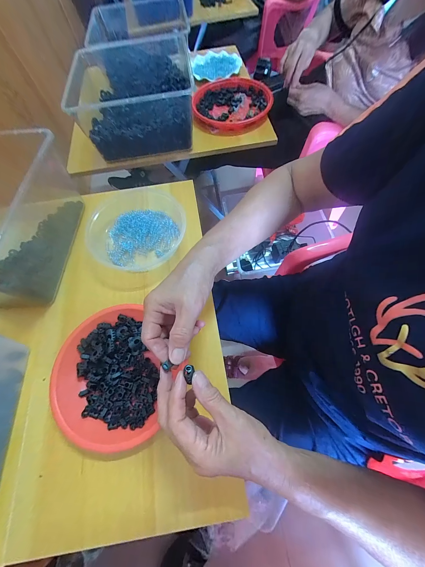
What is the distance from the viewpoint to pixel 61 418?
29.8 cm

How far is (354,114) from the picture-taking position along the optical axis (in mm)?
613

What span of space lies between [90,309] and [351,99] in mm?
862

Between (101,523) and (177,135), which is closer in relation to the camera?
(101,523)

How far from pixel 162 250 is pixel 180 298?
0.219 m

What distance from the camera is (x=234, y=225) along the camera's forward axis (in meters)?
0.289

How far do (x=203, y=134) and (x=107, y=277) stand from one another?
497 mm

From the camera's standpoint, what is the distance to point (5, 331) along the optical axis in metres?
0.387

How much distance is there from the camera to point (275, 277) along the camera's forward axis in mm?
517

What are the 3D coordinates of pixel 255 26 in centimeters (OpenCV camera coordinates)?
(23.2, -139.6, 118.7)

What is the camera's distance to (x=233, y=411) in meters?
0.220

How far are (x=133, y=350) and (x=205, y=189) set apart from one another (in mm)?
1088

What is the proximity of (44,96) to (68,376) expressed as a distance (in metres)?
1.292

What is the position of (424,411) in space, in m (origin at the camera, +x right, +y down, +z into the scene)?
(0.179, 0.108, 0.184)

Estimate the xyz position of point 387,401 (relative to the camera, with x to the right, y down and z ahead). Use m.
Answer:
(0.173, 0.117, 0.216)

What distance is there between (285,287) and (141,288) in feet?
0.985

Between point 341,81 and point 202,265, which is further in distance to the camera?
point 341,81

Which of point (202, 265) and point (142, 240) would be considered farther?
point (142, 240)

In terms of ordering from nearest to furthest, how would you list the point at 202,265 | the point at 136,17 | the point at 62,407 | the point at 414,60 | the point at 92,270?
1. the point at 202,265
2. the point at 62,407
3. the point at 92,270
4. the point at 414,60
5. the point at 136,17

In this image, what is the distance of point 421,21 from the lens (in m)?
0.472

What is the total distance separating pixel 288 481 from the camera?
21.1cm

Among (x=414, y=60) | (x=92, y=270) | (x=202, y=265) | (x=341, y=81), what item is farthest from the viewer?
(x=341, y=81)

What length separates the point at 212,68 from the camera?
0.786m
